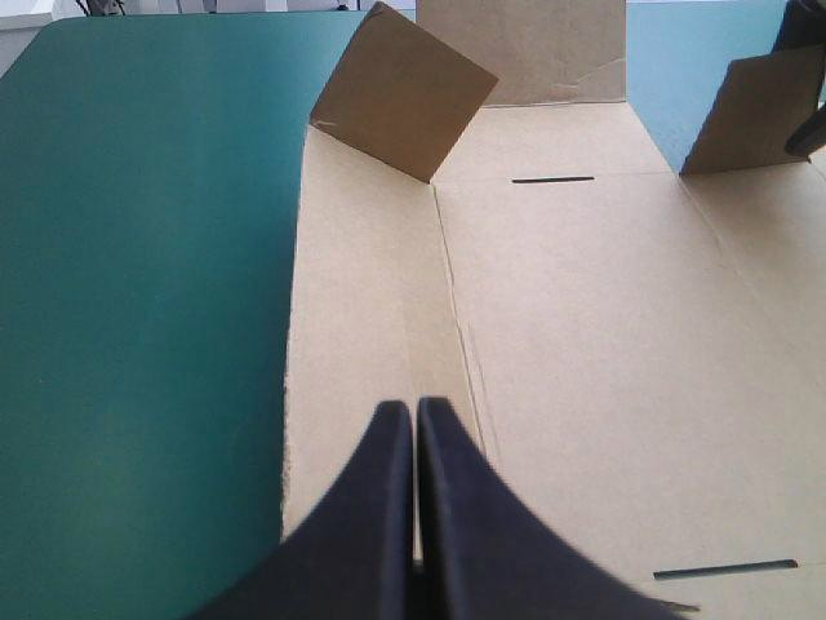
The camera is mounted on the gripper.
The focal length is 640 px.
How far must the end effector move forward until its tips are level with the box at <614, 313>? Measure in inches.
9.3 in.
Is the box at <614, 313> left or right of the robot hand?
Right.
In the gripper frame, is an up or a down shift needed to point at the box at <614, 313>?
Down.
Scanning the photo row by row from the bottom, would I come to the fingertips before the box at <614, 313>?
Yes.
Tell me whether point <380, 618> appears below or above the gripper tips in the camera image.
Below.
